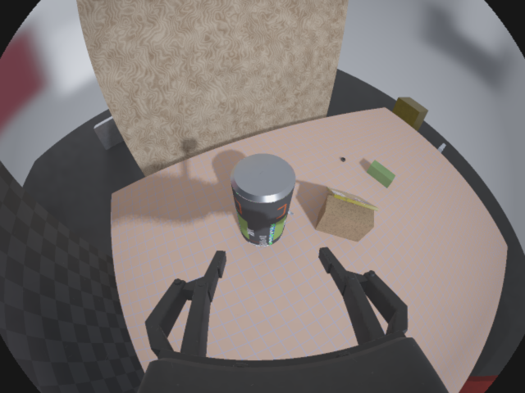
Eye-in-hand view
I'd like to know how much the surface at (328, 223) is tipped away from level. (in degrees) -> 90
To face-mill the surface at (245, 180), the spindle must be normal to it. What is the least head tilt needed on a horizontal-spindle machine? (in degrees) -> 90
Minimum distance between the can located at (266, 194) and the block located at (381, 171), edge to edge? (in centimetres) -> 22.6
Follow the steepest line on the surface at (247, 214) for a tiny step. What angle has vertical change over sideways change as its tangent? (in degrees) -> 90
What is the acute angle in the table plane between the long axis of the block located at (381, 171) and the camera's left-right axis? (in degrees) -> 48
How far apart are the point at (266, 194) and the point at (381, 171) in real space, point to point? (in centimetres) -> 29.5
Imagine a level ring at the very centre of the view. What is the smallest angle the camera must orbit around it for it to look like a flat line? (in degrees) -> 54
